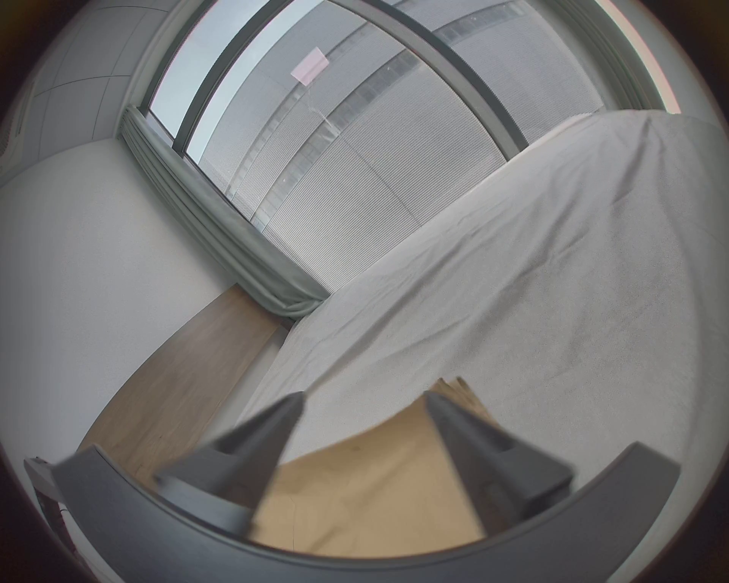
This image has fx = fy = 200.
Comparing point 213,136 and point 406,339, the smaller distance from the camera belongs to point 406,339.
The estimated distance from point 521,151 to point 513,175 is 0.327 meters.
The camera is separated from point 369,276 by 0.866 meters.
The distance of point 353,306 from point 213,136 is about 1.429 meters.
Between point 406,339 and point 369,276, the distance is 0.547 meters.
